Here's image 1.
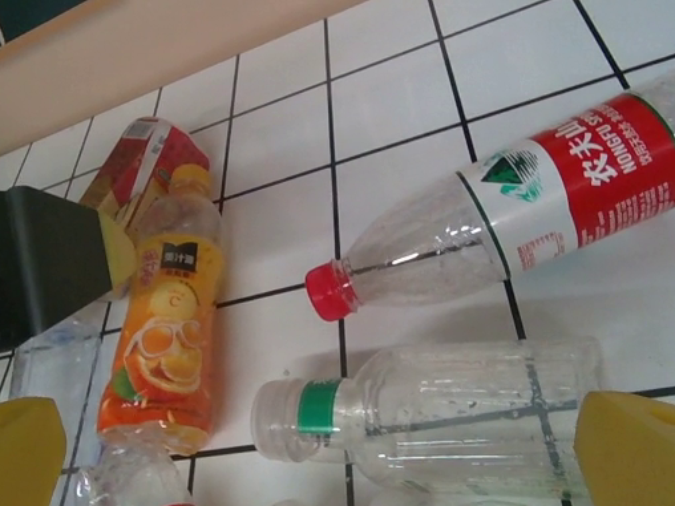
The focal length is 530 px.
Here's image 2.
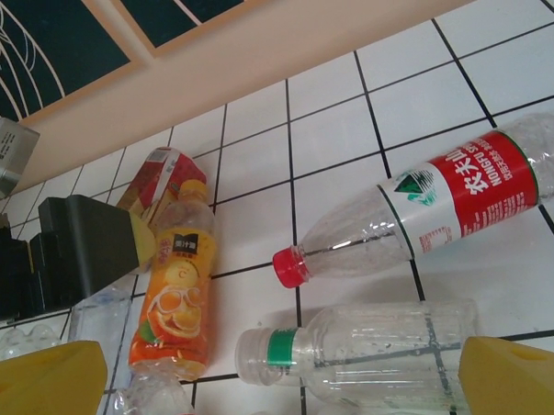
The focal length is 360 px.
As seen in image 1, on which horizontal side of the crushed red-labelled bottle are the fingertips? Left
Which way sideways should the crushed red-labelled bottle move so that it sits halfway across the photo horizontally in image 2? Left
